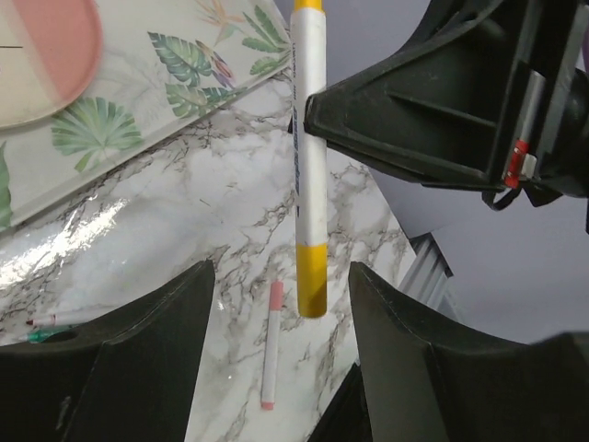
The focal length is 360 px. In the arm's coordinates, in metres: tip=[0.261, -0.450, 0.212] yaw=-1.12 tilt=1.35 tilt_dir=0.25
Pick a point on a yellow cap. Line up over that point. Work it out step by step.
Yellow cap: at (311, 258)
Spot straight below the gripper: (281, 270)
Error right in the picture ≈ 0.000 m
Error up in the picture ≈ 0.001 m
Picture right, in the arm's axes = (cos(yaw), sin(yaw)) = (cos(-1.12), sin(-1.12)) = (0.436, -0.900)
Picture up, in the arm's axes = (-sin(yaw), cos(yaw)) = (0.900, 0.436)
Move = error right × picture right + error up × picture up = 0.000 × (0.436, -0.900) + 0.001 × (0.900, 0.436) = (0.001, 0.000) m
Goal = tip + move = (0.261, -0.450) + (0.001, 0.000) = (0.262, -0.450) m
Length of the move = √(0.001² + 0.000²) = 0.001 m
Lined up before the move (within 0.02 m)? 0.001 < 0.02, so yes
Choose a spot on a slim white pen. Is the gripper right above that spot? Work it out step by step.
Slim white pen: at (271, 359)
Spot straight below the gripper: (281, 270)
Error right in the picture ≈ 0.143 m (measured in the arm's xy plane; from this camera angle, the point appears left of the landing spot)
Error up in the picture ≈ -0.025 m
Picture right, in the arm's axes = (cos(yaw), sin(yaw)) = (cos(-1.12), sin(-1.12)) = (0.436, -0.900)
Picture up, in the arm's axes = (-sin(yaw), cos(yaw)) = (0.900, 0.436)
Move = error right × picture right + error up × picture up = 0.143 × (0.436, -0.900) + (-0.025) × (0.900, 0.436) = (0.040, -0.140) m
Goal = tip + move = (0.261, -0.450) + (0.040, -0.140) = (0.301, -0.590) m
Length of the move = √(0.040² + (-0.140)²) = 0.146 m
Lined up (within 0.02 m)? 0.146 ≥ 0.02, so no
